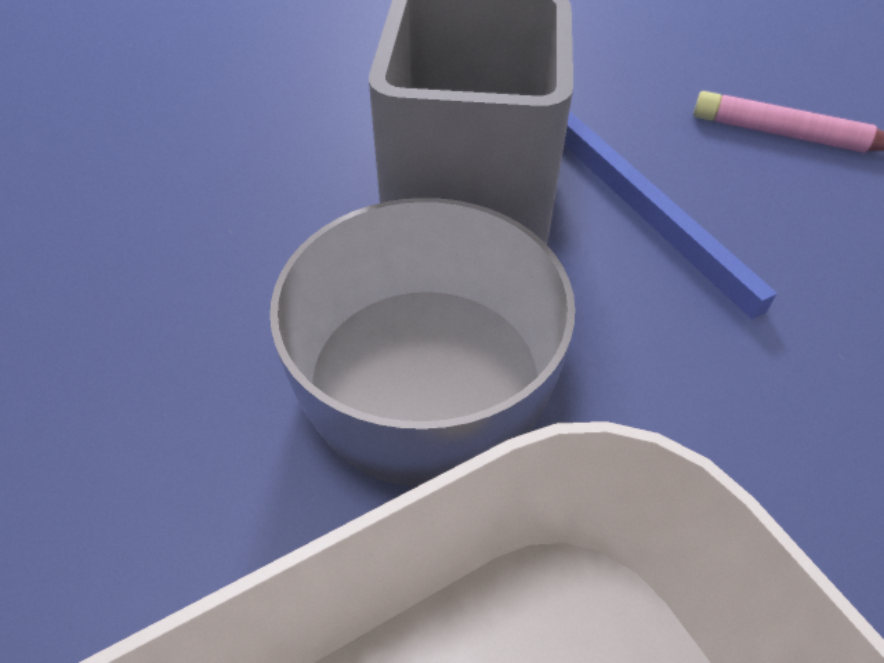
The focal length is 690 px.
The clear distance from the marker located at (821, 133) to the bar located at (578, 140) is 7 centimeters.
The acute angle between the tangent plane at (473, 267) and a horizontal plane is 82 degrees.
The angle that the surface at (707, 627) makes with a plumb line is 0 degrees.
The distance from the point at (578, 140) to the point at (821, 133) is 13 centimeters.
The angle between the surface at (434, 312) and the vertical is 90 degrees.
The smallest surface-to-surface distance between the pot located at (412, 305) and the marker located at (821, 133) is 18 centimeters.
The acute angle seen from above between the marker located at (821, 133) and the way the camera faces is 69 degrees.
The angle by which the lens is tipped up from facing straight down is 39 degrees.
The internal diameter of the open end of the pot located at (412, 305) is 10 centimeters.
